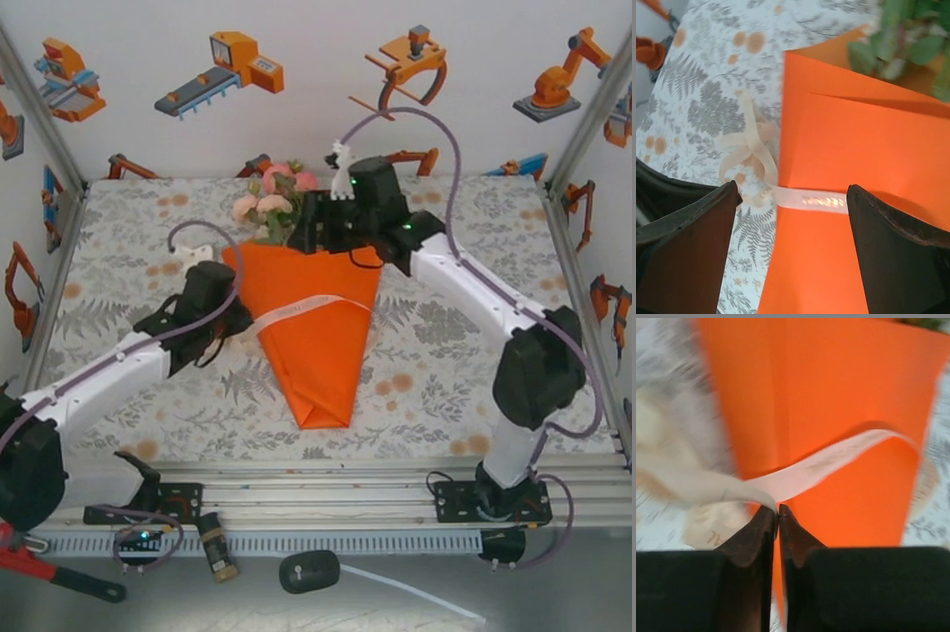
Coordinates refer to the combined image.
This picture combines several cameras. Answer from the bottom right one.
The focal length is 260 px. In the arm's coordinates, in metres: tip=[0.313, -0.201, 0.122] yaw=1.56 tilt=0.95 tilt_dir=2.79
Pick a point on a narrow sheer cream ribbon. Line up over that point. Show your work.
Narrow sheer cream ribbon: pixel (828, 465)
Where the gripper would land: (729, 495)
Error right in the picture ≈ 0.077 m
Error up in the picture ≈ 0.028 m
Picture right, in the arm's axes = (cos(yaw), sin(yaw)) = (cos(1.56), sin(1.56)) = (0.011, 1.000)
Picture up, in the arm's axes = (-sin(yaw), cos(yaw)) = (-1.000, 0.011)
Move = error right * picture right + error up * picture up = 0.077 * (0.011, 1.000) + 0.028 * (-1.000, 0.011) = (-0.027, 0.077) m
Target = tip + move = (0.313, -0.201) + (-0.027, 0.077) = (0.286, -0.124) m
Distance to move = sqrt((-0.027)^2 + 0.077^2) = 0.082 m
Lined up before moving (within 0.02 m)? 0.082 >= 0.02, so no
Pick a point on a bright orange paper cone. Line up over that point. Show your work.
Bright orange paper cone: pixel (828, 396)
Where the gripper would land: (729, 495)
Error right in the picture ≈ 0.069 m
Error up in the picture ≈ 0.086 m
Picture right, in the arm's axes = (cos(yaw), sin(yaw)) = (cos(1.56), sin(1.56)) = (0.011, 1.000)
Picture up, in the arm's axes = (-sin(yaw), cos(yaw)) = (-1.000, 0.011)
Move = error right * picture right + error up * picture up = 0.069 * (0.011, 1.000) + 0.086 * (-1.000, 0.011) = (-0.085, 0.070) m
Target = tip + move = (0.313, -0.201) + (-0.085, 0.070) = (0.228, -0.131) m
Distance to move = sqrt((-0.085)^2 + 0.070^2) = 0.110 m
Lined up before moving (within 0.02 m)? 0.110 >= 0.02, so no
